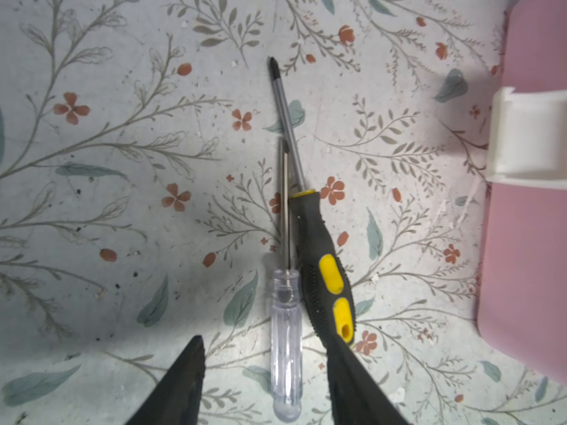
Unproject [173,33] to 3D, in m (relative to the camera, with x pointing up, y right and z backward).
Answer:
(0.089, -0.059, -0.123)

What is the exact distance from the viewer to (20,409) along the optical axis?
0.102 metres

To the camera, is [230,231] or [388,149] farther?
[388,149]

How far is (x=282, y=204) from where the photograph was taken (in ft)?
0.452

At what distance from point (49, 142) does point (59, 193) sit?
0.92 inches

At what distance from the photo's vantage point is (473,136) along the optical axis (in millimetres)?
191

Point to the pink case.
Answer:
(550,258)

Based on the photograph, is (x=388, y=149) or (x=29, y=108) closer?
(x=29, y=108)

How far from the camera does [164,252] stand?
0.122 metres

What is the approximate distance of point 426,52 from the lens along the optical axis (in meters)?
0.177

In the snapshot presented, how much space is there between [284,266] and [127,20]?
5.78 inches

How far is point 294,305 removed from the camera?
131 millimetres

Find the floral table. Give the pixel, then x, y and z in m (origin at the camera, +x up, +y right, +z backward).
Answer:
[72,184], at (0.013, -0.103, -0.108)

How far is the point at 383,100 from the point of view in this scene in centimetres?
16.6

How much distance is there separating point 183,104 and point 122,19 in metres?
0.048

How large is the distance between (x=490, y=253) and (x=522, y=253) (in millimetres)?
19

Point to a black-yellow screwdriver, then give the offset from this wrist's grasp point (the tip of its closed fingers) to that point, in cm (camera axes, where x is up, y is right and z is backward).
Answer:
[322,265], offset (2.5, 2.8, -3.5)

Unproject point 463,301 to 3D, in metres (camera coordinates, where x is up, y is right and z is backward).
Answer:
(-0.062, 0.132, -0.188)

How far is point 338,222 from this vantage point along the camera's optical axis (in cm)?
15.5

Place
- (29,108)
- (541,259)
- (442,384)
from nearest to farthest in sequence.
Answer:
(29,108), (541,259), (442,384)

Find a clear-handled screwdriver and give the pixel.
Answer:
(287, 331)
